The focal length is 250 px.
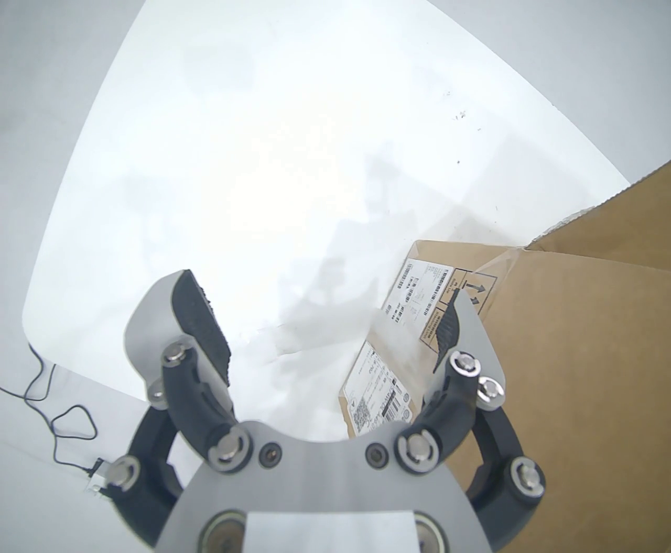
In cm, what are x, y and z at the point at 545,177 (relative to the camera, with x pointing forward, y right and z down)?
(32.3, 30.0, -13.8)

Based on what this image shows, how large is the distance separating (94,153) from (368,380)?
0.390m

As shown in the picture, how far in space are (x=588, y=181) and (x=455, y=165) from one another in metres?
0.219

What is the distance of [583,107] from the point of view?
314 millimetres

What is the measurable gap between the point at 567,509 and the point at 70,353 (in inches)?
18.01

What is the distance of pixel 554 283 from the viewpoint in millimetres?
130

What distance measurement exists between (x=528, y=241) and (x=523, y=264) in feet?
0.814

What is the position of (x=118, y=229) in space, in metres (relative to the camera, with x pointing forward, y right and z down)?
(0.269, -0.232, -0.055)

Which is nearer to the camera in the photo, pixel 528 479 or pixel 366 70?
pixel 528 479

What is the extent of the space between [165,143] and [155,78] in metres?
0.067

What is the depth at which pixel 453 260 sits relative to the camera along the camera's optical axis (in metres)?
0.227

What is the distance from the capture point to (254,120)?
267 mm

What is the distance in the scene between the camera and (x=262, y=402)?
0.332m

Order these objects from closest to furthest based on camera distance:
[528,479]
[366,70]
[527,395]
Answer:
[528,479]
[527,395]
[366,70]

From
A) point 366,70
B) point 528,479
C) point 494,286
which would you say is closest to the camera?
point 528,479

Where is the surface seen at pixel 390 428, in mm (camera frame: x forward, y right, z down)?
(64, 17, 39)

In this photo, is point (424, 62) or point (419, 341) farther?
point (424, 62)

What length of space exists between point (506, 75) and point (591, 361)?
365 mm

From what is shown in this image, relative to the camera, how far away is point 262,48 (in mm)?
253

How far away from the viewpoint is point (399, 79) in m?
0.278

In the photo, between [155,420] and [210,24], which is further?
[210,24]

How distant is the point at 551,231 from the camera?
149 mm

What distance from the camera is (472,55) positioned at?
282mm
